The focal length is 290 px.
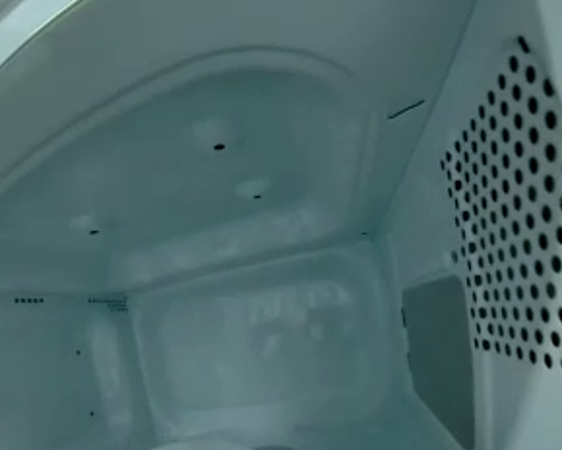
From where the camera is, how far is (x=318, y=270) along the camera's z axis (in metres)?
0.282

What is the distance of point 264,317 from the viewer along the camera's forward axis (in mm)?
283

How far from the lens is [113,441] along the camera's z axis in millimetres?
218

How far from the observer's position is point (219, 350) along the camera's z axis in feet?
0.932

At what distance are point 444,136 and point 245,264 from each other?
22.8 centimetres

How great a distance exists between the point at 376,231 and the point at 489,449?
0.193m

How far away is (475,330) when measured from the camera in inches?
3.26

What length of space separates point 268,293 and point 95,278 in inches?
6.52

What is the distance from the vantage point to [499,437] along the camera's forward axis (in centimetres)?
6.0

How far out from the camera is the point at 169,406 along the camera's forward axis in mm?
277

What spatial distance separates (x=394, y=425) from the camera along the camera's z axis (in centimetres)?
20.0

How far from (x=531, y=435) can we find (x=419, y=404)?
5.20 inches

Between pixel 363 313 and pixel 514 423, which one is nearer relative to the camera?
pixel 514 423

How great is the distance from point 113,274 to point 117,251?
50mm

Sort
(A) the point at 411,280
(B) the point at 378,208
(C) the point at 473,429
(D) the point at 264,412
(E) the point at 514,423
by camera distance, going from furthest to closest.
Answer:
(D) the point at 264,412 → (B) the point at 378,208 → (A) the point at 411,280 → (C) the point at 473,429 → (E) the point at 514,423

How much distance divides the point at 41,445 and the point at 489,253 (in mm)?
318

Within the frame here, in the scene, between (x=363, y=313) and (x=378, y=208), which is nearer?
(x=378, y=208)

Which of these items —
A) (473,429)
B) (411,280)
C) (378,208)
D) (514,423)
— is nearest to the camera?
(514,423)

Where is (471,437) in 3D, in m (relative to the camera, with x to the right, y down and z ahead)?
(0.074, 0.072, 0.078)

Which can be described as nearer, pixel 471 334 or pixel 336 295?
pixel 471 334

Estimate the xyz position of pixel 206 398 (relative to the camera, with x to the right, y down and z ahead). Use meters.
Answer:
(-0.083, 0.182, 0.273)

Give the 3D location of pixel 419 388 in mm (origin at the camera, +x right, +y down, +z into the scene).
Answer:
(90, 97, 155)

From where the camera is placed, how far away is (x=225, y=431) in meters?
0.252
